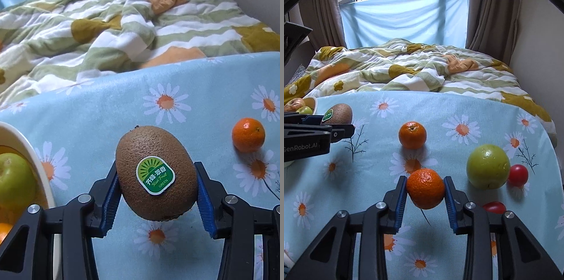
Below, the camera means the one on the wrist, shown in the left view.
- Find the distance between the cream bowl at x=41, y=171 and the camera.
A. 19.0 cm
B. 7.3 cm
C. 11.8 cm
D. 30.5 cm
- C. 11.8 cm
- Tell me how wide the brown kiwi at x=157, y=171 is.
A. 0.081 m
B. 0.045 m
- B. 0.045 m
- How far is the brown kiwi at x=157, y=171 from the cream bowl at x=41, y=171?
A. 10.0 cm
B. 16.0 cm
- A. 10.0 cm
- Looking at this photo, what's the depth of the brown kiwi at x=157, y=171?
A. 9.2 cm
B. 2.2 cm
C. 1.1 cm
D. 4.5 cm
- A. 9.2 cm
